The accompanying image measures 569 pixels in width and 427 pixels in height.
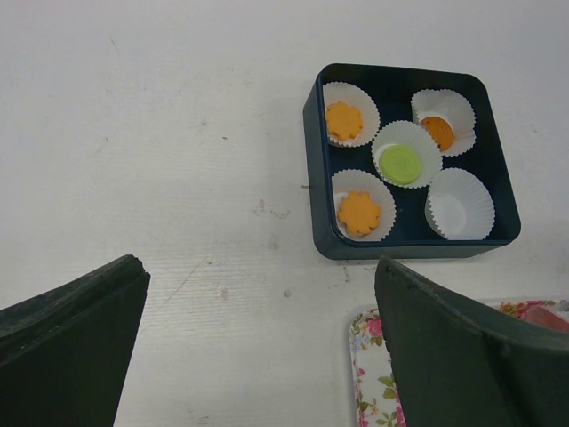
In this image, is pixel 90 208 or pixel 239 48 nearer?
pixel 90 208

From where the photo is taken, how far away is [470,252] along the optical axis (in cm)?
37.6

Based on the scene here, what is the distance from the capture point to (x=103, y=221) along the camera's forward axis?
1.126 ft

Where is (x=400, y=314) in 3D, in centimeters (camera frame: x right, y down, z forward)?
(3.6, 3.1, 12.0)

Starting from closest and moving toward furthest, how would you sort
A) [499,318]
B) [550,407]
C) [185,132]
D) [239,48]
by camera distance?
[550,407] → [499,318] → [185,132] → [239,48]

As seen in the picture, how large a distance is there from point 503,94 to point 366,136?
21.8 centimetres

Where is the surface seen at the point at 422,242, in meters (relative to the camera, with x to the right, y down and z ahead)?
(0.121, 0.025, 0.342)

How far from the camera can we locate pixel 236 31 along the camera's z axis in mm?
441

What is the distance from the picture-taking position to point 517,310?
0.39 metres

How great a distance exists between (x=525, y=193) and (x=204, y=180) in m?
0.36

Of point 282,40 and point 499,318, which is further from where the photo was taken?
point 282,40

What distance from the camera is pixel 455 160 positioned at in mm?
431

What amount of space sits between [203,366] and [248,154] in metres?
0.21

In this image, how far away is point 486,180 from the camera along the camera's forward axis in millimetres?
403

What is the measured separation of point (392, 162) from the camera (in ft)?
1.36

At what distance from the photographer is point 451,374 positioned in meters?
0.09

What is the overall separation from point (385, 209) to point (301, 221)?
0.271ft

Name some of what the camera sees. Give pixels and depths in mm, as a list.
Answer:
- green round (400, 164): 414 mm
- orange round (436, 132): 438 mm
